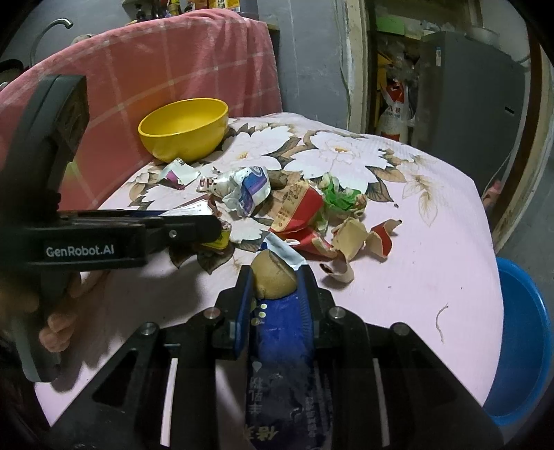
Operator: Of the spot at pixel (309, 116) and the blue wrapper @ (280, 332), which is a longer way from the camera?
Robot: My answer is the spot at pixel (309, 116).
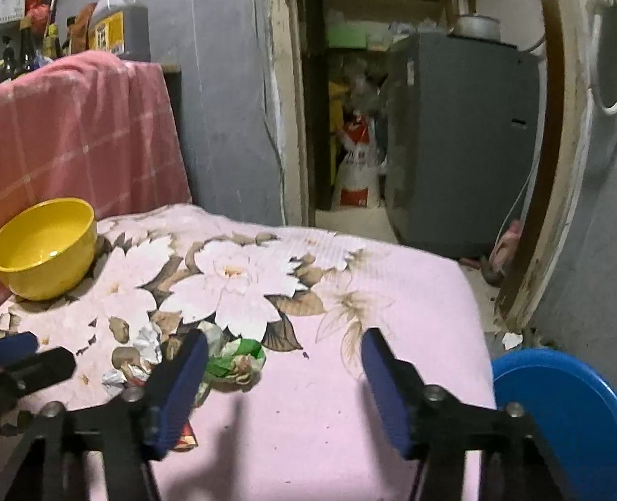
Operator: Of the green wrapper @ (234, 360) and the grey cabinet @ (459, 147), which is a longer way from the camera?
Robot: My answer is the grey cabinet.
